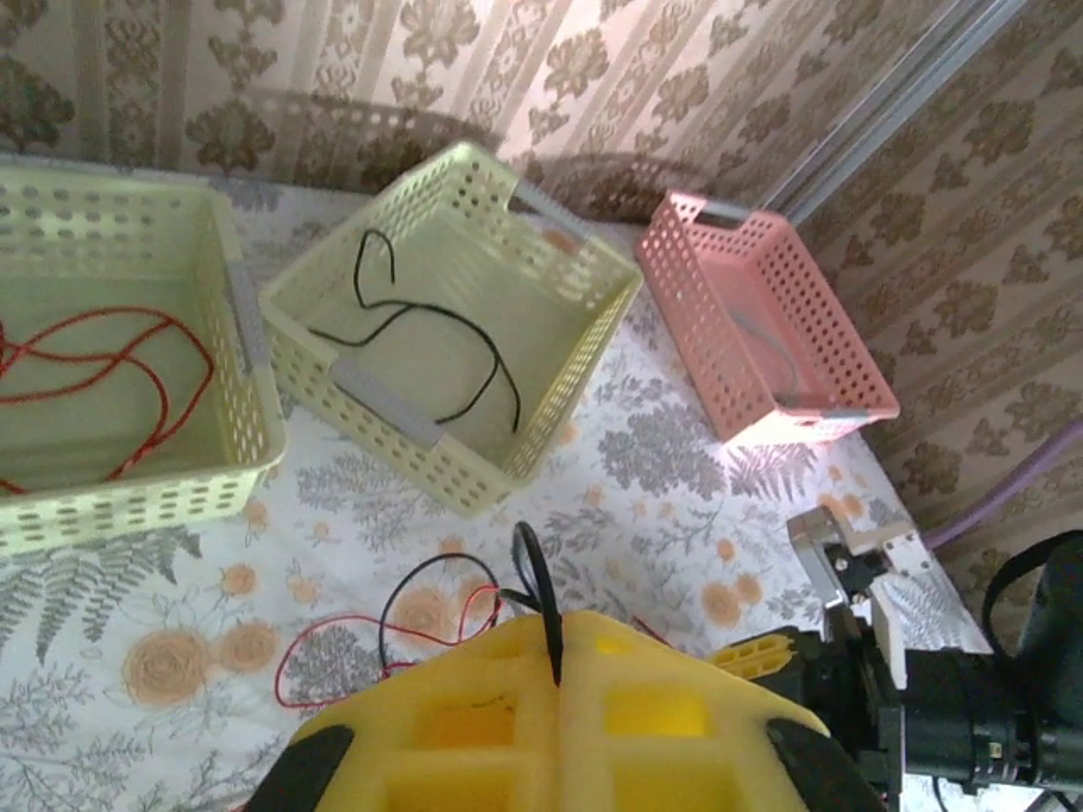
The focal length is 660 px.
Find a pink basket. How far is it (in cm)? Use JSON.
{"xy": [784, 371], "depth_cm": 78.2}
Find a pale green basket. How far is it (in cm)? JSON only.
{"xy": [550, 296], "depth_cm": 65.3}
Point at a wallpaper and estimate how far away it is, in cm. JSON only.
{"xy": [950, 246], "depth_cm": 77.0}
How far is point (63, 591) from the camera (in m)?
0.347
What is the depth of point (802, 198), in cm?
89.1
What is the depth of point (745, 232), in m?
0.824
